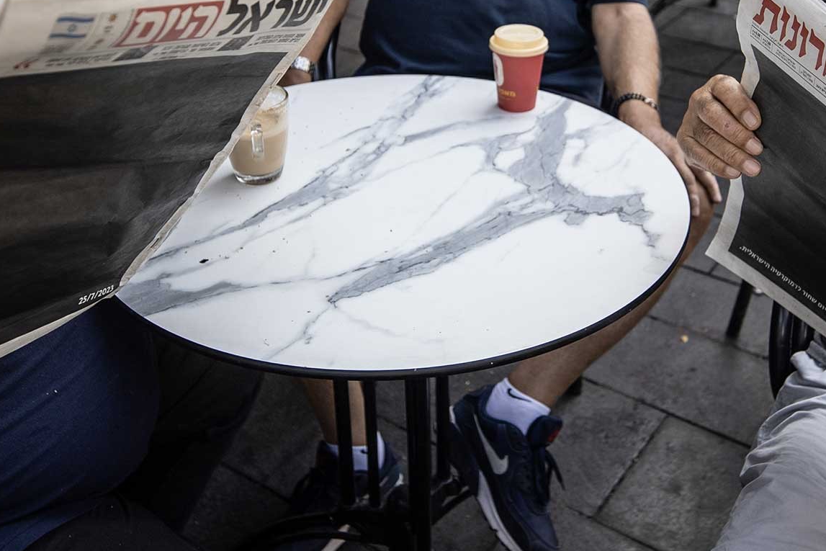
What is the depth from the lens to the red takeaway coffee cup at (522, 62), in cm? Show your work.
Edges: (518, 24), (518, 112)
Real span across the line of sight ≈ 15.9 cm
Apparent span = 112 - 24 = 88 px
Focal length ≈ 970 px
Distance from the camera = focal length · real span / apparent span = 970 · 15.9 / 88 = 175.3 cm
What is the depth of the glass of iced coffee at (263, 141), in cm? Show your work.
Edges: (275, 86), (260, 184)
Real span across the line of sight ≈ 15.7 cm
Apparent span = √((275 - 260)² + (184 - 86)²) = 99 px
Distance from the camera = focal length · real span / apparent span = 970 · 15.7 / 99 = 153.8 cm
